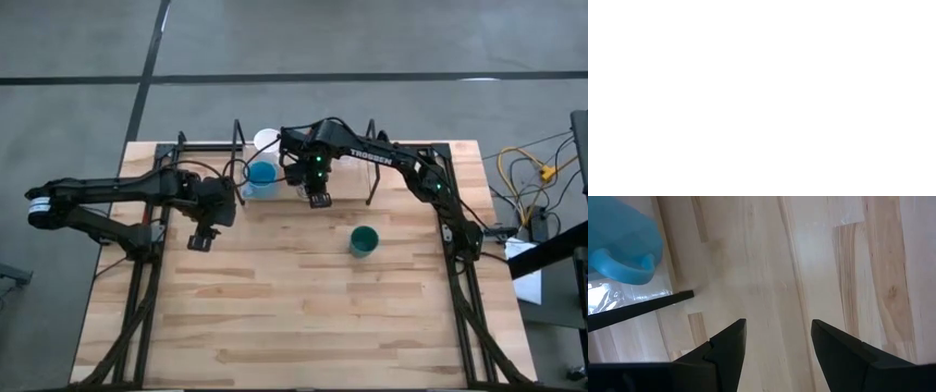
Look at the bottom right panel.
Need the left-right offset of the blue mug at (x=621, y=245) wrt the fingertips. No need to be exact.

13 cm to the left, approximately.

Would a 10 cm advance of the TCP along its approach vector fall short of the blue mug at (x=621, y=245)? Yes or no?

No.

